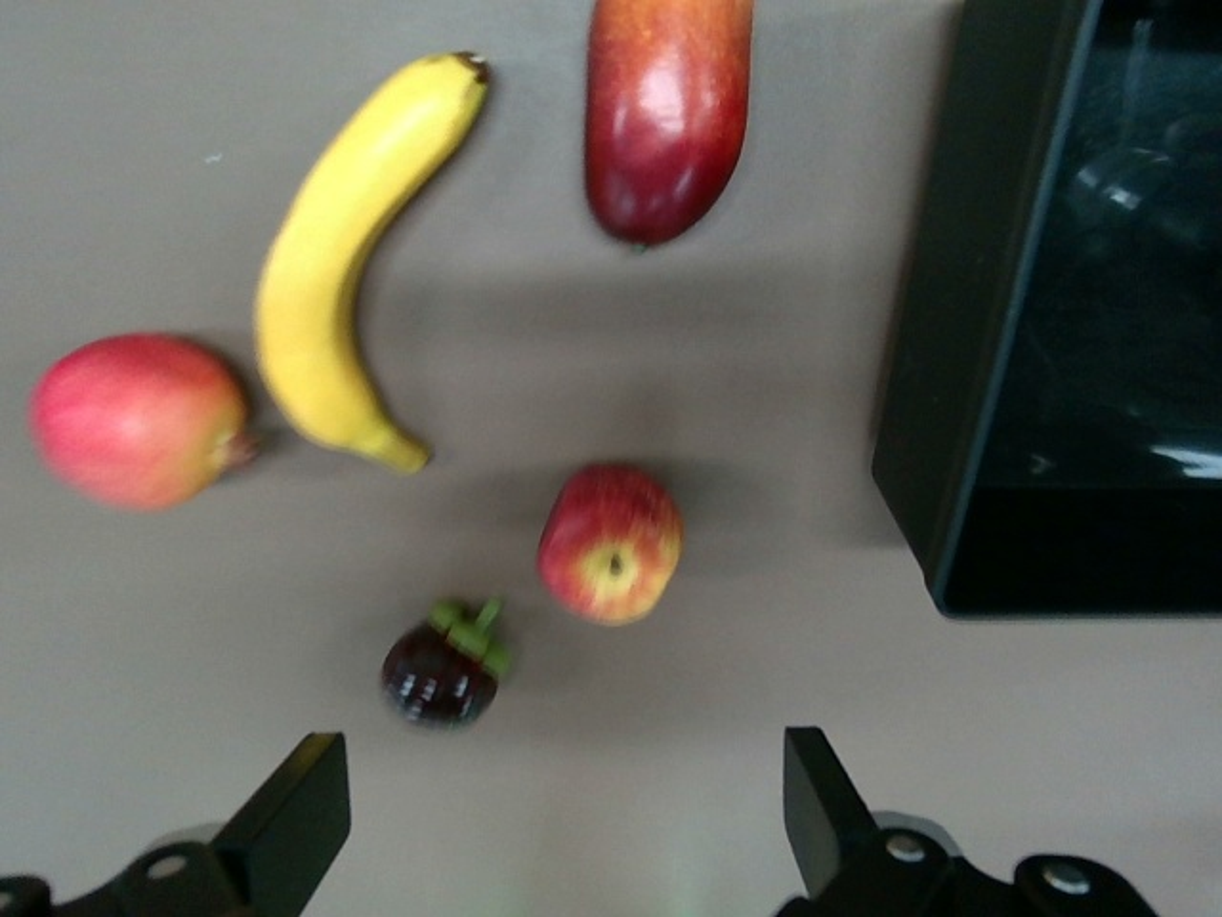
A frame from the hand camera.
Which is it in the photo: is the curved yellow banana to the left or to the right of the apple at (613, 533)?
[A] right [B] left
[B]
Compared to the curved yellow banana, which way vertically is the apple in the image, down or up?
[A] up [B] down
[B]
Is the apple small enough across to fit between gripper fingers set to 1.6 inches?
[A] Yes [B] No
[B]
